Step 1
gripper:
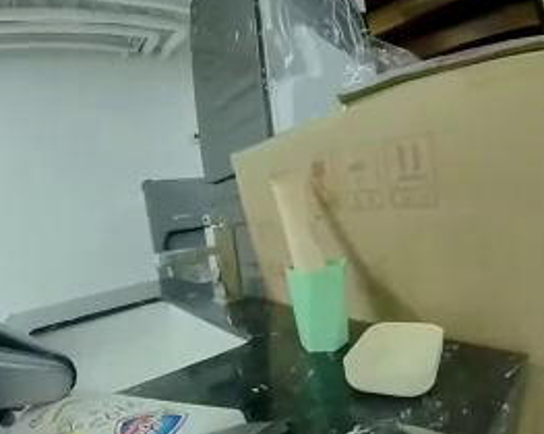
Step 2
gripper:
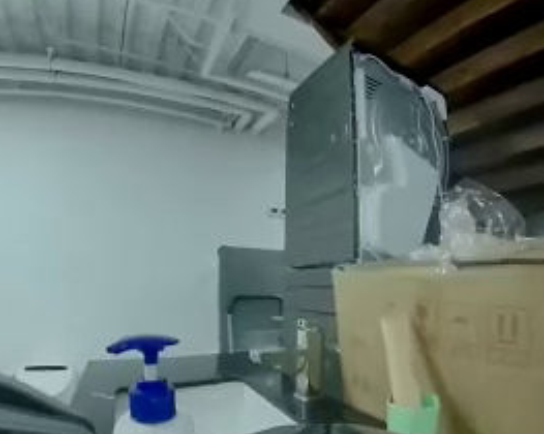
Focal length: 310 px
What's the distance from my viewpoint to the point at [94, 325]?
217.0 centimetres
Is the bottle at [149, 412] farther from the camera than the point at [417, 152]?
no
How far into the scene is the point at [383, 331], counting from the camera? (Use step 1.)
28.0 centimetres
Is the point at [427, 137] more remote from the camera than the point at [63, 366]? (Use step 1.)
yes
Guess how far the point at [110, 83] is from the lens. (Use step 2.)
238.2 centimetres
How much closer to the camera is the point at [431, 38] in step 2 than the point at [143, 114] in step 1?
110.3 centimetres
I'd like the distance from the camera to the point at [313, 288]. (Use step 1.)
30.3 centimetres
